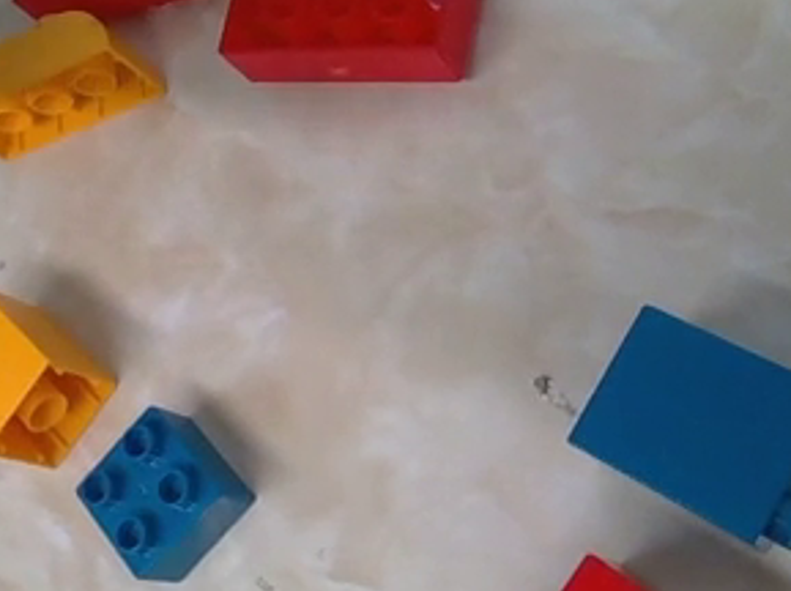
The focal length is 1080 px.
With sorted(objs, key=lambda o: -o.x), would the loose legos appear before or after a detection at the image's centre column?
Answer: after
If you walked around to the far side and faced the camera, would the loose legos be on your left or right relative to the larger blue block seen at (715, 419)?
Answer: right
